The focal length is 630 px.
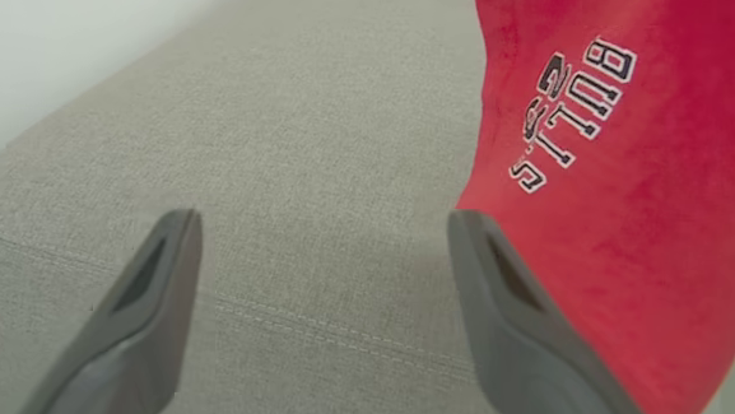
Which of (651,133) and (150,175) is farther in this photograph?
(150,175)

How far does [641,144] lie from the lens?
0.19 meters

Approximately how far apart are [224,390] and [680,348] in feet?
0.86

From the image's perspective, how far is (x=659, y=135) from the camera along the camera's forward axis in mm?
188

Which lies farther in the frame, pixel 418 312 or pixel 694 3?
pixel 418 312

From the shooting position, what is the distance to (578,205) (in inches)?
7.92

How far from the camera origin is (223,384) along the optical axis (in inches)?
14.75

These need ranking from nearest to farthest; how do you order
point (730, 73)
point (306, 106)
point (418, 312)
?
point (730, 73), point (418, 312), point (306, 106)

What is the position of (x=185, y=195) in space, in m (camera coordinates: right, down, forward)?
(-0.119, -0.008, 0.404)

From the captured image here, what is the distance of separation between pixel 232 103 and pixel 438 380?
269 mm

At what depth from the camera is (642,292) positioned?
193 millimetres

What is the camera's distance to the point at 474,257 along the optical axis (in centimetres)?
9.4

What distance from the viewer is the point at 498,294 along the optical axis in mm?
87

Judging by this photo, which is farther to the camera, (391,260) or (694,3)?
(391,260)

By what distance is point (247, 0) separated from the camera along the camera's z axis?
2.373 feet

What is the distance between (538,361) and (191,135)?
410 mm

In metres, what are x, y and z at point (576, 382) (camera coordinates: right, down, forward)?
(0.023, 0.020, 0.074)

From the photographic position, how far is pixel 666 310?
190mm

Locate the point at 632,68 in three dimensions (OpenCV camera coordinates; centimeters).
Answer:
(8.1, -4.3, 19.1)

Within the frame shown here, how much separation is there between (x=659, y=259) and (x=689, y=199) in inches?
0.78

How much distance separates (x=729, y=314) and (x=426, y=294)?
19.3 cm

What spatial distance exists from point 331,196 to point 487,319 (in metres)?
0.33

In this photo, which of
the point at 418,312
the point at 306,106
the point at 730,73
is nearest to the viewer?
the point at 730,73
